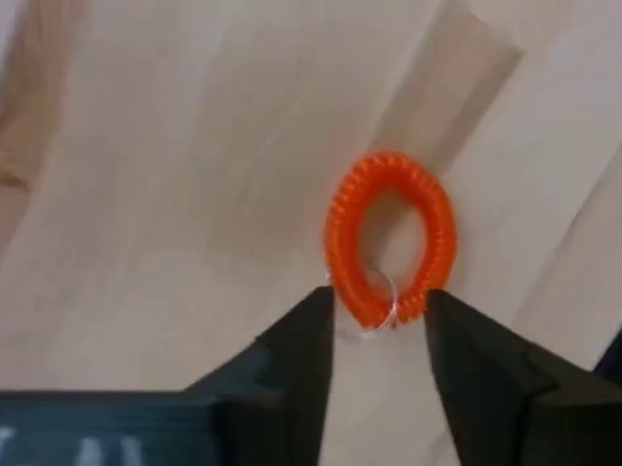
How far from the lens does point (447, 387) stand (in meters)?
0.086

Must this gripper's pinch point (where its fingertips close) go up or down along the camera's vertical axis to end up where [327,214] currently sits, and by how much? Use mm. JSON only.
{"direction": "up", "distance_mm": 26}

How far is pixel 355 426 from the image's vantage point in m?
0.162

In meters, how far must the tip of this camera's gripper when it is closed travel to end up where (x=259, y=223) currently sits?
0.050

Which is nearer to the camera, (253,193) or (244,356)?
(244,356)

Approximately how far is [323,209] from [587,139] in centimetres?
10.1

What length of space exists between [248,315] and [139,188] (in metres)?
0.052

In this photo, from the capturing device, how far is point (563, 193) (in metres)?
0.148

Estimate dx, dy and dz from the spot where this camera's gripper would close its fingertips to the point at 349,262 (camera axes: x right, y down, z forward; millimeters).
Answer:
(-8, -11, 22)

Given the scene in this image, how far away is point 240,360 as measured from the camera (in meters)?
0.067

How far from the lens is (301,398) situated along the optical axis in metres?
0.062

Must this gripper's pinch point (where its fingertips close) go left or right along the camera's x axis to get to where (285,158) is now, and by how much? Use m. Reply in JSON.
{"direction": "left", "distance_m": 0.028}

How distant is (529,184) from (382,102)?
0.207ft

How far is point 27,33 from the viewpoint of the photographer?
0.365 feet

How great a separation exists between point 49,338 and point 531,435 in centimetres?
13.4

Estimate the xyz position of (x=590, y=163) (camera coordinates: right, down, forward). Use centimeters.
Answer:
(10.4, -2.6, 14.7)

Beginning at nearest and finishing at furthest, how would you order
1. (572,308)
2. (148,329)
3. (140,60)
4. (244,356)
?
(244,356)
(140,60)
(148,329)
(572,308)

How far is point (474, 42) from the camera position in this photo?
128 mm

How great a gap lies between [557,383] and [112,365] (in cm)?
13.0

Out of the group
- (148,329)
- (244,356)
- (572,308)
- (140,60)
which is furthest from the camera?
(572,308)

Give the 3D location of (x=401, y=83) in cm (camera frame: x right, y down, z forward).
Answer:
(2.8, -4.6, 12.9)

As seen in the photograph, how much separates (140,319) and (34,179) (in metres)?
0.050

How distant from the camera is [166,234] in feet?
0.428

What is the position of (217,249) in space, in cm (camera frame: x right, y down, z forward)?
(-2.9, 0.5, 13.4)

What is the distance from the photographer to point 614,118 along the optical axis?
0.143 metres

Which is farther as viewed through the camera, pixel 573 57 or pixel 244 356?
pixel 573 57
